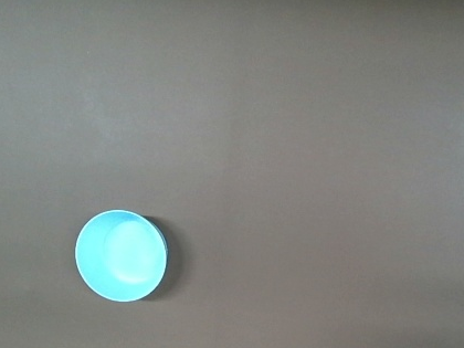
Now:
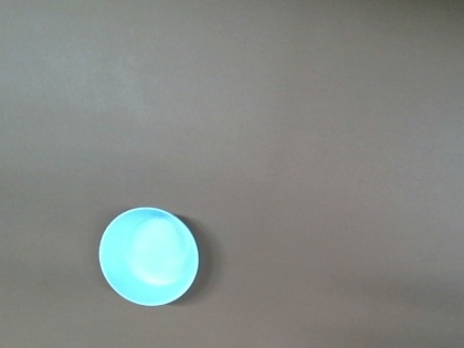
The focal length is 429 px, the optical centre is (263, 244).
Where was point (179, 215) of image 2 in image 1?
[146, 216]
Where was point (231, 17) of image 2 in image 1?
[176, 30]
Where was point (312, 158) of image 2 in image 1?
[263, 151]
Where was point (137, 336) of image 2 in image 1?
[119, 333]
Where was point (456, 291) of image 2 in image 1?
[413, 263]
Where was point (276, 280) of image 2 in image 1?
[242, 268]
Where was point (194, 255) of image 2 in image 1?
[164, 252]
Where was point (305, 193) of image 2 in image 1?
[260, 185]
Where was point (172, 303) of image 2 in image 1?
[146, 298]
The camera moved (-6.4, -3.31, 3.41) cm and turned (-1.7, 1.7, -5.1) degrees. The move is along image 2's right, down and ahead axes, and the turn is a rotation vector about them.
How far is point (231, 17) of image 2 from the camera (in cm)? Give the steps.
In image 1: (176, 30)
Lens distortion: small
Corrected for the turn = (176, 30) rotated by (1.7, -1.7, 5.1) degrees = (182, 5)
Shift in x = 182 − 231 = -49 px
Pixels from centre = 182 − 263 = -81 px
Depth = (focal length × move right − pixels from centre × move ahead) ÷ shift = (429 × (-6.4) − (-81) × 3.41) ÷ (-49) = (-2745.6 − (-276.21)) ÷ (-49) = -2469.39 ÷ (-49) = 50.4 cm
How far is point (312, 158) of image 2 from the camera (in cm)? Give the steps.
In image 1: (263, 151)
Lens distortion: small
Corrected for the turn = (263, 151) rotated by (1.7, -1.7, 5.1) degrees = (259, 137)
Shift in x = 259 − 312 = -53 px
Pixels from centre = 259 − 263 = -4 px
Depth = (focal length × move right − pixels from centre × move ahead) ÷ shift = (429 × (-6.4) − (-4) × 3.41) ÷ (-53) = (-2745.6 − (-13.64)) ÷ (-53) = -2731.96 ÷ (-53) = 51.5 cm
